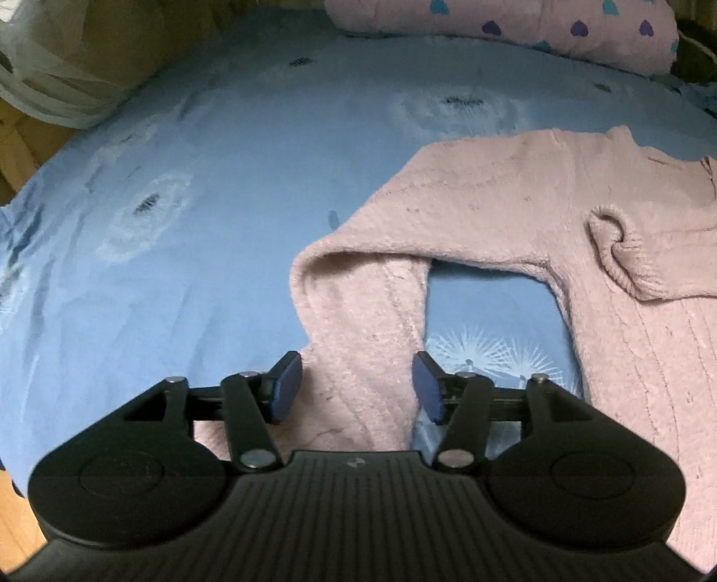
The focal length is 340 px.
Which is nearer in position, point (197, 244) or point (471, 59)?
point (197, 244)

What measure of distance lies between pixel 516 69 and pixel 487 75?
0.09 m

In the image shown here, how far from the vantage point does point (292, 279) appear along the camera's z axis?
20.8 centimetres

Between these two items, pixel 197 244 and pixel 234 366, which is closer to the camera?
pixel 234 366

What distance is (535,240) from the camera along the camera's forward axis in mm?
208

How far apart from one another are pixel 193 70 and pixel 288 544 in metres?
0.92

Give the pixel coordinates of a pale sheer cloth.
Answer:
[49, 76]

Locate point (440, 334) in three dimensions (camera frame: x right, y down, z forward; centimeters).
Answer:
(4.5, 2.9, 18.0)

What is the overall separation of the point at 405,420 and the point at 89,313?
276mm

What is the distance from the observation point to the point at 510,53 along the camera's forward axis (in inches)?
19.94

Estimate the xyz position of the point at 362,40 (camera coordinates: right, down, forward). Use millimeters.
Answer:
(10, -552, 624)

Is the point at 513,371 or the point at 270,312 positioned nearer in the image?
the point at 513,371

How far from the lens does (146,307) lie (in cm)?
22.3

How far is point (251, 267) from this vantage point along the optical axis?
235 millimetres

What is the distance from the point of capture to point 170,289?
23.2 centimetres

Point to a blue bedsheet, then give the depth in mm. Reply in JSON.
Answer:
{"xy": [188, 278], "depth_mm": 236}

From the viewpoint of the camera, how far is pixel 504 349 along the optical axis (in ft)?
0.55

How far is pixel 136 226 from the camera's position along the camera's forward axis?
287mm

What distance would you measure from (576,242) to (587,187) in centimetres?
7.7
